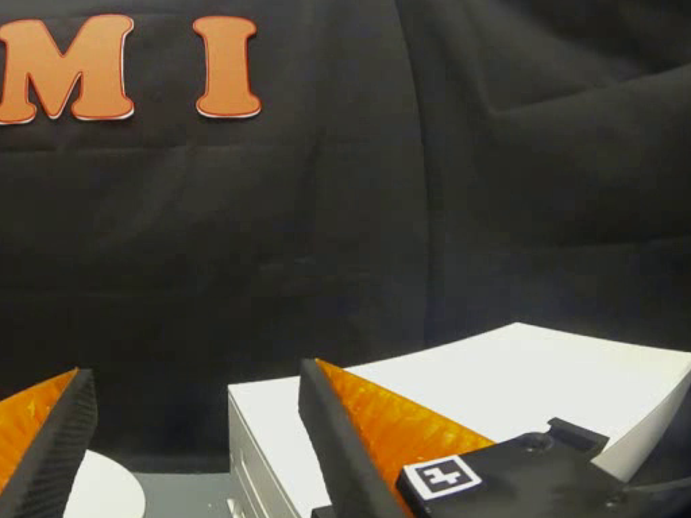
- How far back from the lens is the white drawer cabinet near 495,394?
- About 49.4 centimeters from the camera.
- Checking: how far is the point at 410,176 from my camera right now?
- It's about 118.2 centimeters away.
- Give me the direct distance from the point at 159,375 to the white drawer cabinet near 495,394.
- ~84.3 centimeters
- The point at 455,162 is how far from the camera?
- I'd estimate 112.6 centimeters.
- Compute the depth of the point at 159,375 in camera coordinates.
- Roughly 102.1 centimeters from the viewpoint.
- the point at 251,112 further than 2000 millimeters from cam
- no
